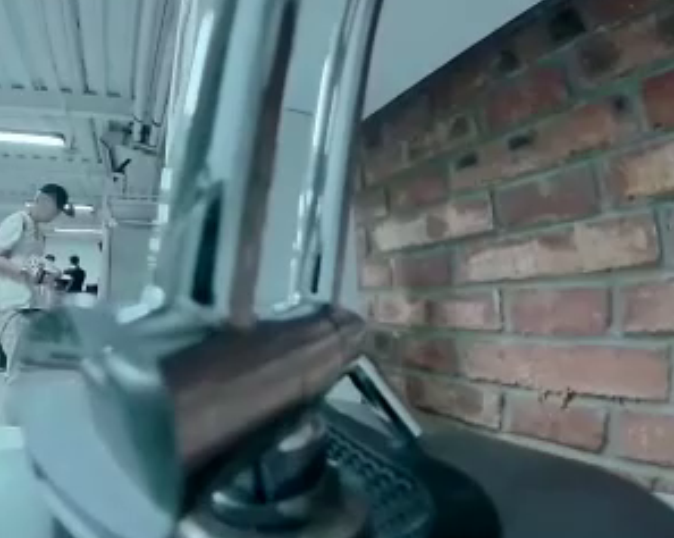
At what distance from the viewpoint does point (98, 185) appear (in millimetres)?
3683

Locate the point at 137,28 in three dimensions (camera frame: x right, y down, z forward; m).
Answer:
(-1.423, -1.759, 1.879)

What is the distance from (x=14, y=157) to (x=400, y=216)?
4865mm

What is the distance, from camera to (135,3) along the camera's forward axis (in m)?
1.640

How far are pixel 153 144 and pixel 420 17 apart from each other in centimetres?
351.0

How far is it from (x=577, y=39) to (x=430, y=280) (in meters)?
0.341

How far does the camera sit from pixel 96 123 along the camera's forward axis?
2986 mm

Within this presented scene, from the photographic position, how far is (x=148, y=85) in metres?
2.069

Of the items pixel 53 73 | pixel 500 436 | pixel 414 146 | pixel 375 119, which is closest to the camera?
pixel 500 436

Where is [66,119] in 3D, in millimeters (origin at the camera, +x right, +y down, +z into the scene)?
(-2677, -1476, 2584)

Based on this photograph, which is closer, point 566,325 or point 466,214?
point 566,325

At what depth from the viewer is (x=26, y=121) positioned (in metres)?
2.388

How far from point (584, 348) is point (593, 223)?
0.394ft

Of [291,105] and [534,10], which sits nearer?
[534,10]

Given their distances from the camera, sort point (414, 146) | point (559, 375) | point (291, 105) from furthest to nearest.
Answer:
point (414, 146)
point (291, 105)
point (559, 375)

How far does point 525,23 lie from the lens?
32.3 centimetres

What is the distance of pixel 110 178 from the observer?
320.0 centimetres

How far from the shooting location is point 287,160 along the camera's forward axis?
433 millimetres

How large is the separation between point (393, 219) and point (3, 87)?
3807 millimetres

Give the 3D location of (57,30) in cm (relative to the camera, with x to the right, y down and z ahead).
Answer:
(-199.3, -172.6, 163.7)

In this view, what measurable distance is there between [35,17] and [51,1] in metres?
0.229

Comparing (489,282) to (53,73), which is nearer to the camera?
(489,282)

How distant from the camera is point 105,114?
8.642 ft
